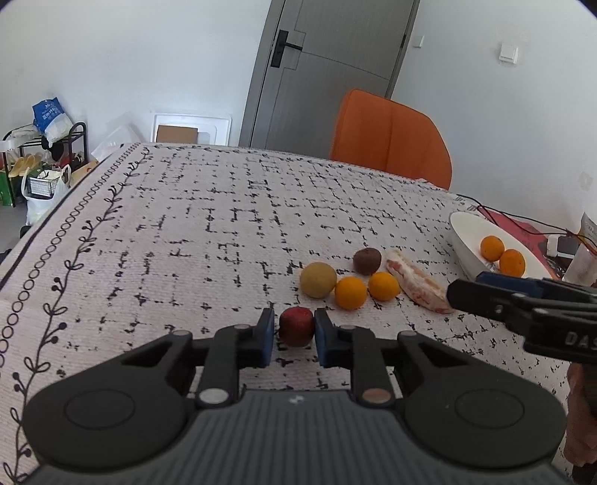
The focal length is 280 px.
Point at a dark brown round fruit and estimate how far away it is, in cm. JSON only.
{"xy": [365, 260], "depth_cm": 23.4}
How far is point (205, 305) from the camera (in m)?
0.171
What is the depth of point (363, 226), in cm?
30.4
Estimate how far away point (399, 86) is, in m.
1.463
